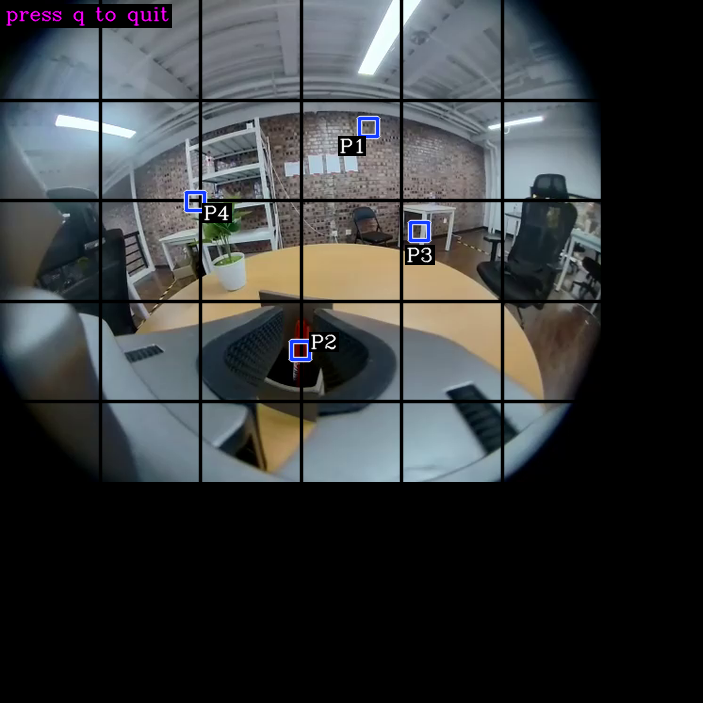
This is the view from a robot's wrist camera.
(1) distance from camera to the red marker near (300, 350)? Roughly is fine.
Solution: about 13 centimetres
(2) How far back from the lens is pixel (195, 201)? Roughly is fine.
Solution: about 154 centimetres
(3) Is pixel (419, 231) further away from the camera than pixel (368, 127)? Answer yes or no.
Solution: yes
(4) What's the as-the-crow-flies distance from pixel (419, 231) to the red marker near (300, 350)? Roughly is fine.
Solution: about 315 centimetres
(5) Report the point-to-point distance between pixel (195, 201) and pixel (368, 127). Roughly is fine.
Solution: about 280 centimetres
